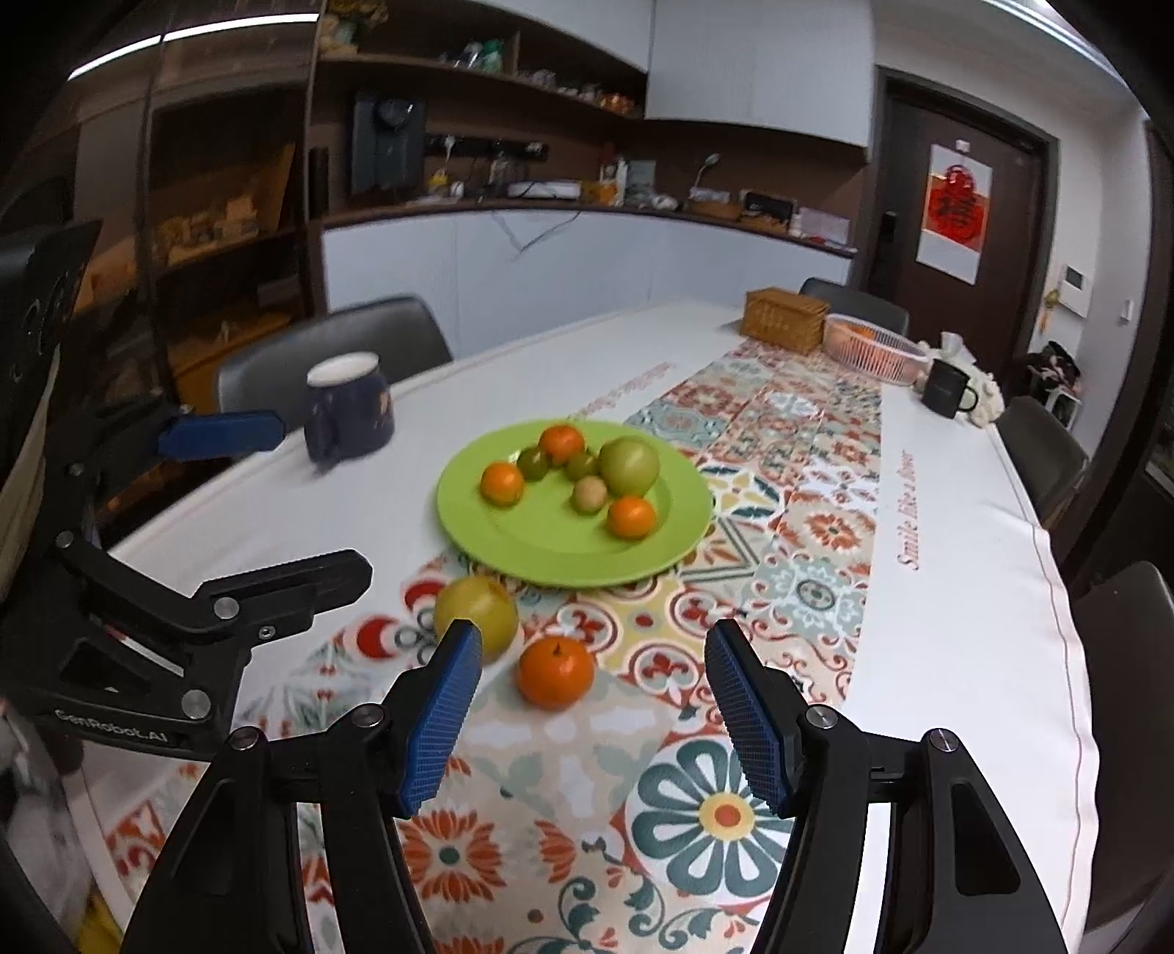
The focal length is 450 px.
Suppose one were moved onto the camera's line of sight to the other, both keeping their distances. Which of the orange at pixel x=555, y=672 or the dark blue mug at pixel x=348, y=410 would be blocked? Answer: The dark blue mug
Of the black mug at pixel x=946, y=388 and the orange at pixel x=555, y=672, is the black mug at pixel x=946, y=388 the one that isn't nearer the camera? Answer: Yes
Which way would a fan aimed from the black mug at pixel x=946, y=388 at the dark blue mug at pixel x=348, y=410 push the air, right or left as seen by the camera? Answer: Left
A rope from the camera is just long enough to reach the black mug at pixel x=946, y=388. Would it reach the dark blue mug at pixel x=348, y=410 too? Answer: Yes
